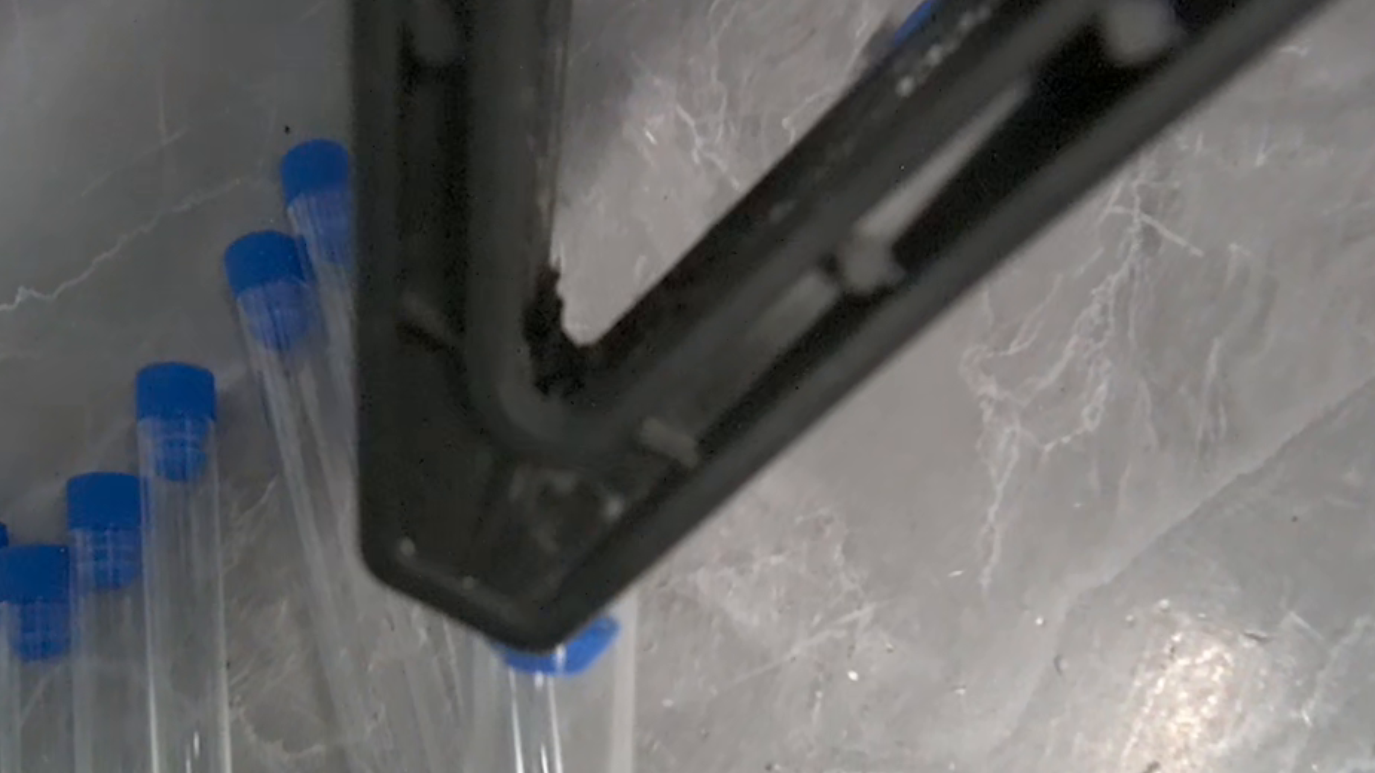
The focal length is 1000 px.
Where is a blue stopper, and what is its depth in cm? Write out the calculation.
Pixel: (30, 568)
Opposite edges: (33, 546), (33, 660)
Apparent size = 660 - 546 = 114 px
Actual size: about 2.2 cm
Depth = focal length * actual size / apparent size = 1000 * 2.2 / 114 = 19.3 cm
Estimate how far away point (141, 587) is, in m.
0.207
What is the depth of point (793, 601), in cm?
19.6
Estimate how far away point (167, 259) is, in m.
0.221
